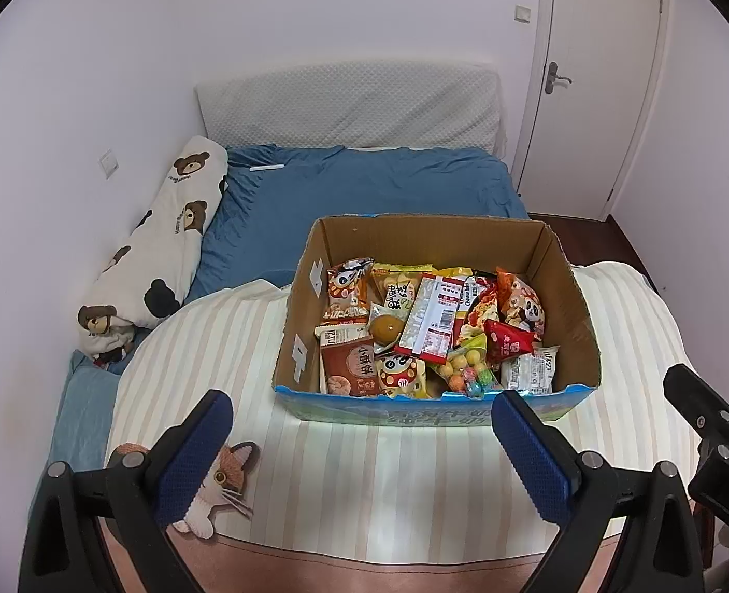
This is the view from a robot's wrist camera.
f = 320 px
Point (289, 191) vs point (418, 381): is the first one farther from the camera? Yes or no? yes
Please tell me the depth of point (229, 545) as seen from the camera. Answer in centimetres. about 25.9 cm
is point (395, 74) more distant from the lens than point (402, 146)
Yes or no? no
distance from camera to point (163, 241)? Answer in centimetres. about 95.1 cm
